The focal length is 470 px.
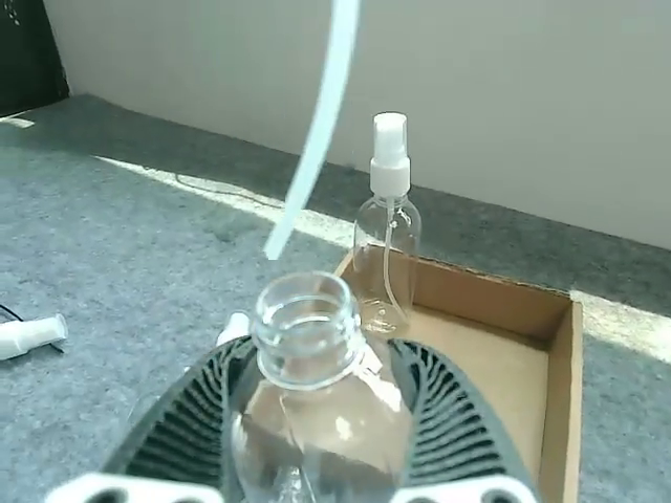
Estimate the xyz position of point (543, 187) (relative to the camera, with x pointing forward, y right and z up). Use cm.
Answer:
(43.9, 18.2, 6.1)

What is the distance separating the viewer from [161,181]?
488mm

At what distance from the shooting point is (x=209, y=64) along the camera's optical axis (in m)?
0.544

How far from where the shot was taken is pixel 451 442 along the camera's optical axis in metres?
0.085

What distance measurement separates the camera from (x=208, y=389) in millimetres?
97

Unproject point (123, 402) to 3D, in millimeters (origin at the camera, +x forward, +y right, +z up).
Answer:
(275, -130, -87)

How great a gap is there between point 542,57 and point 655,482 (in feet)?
1.024

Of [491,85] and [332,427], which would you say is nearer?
[332,427]

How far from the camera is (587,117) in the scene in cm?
39.3

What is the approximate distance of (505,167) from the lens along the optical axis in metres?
0.446

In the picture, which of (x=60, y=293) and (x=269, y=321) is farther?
(x=60, y=293)

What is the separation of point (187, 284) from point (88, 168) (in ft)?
0.799

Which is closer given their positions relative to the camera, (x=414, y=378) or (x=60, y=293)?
(x=414, y=378)

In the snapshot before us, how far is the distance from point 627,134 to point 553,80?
0.245 feet

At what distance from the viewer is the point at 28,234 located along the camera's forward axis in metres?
0.408

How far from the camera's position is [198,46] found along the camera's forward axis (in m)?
0.537

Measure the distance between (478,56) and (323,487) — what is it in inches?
15.68
